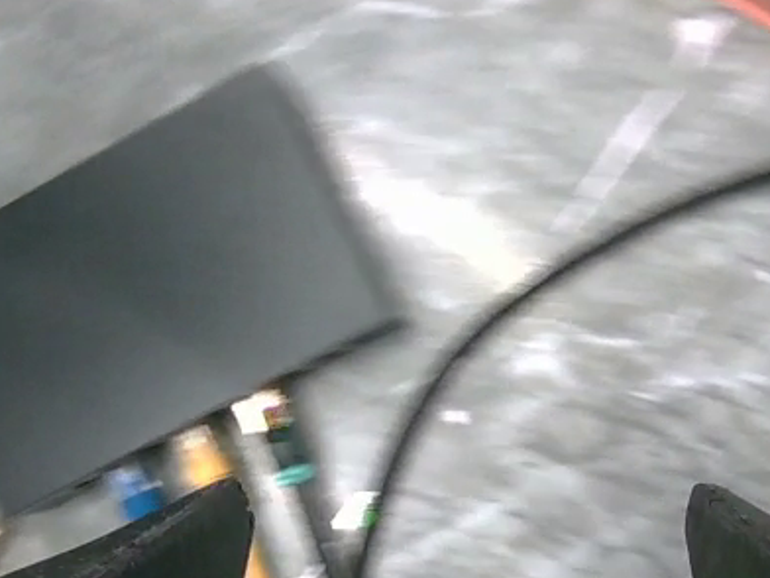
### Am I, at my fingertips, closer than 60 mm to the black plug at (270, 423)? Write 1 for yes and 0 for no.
0

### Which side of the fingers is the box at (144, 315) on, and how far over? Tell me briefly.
115 mm to the left, more or less.

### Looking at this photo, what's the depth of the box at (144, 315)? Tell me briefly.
Approximately 265 mm.

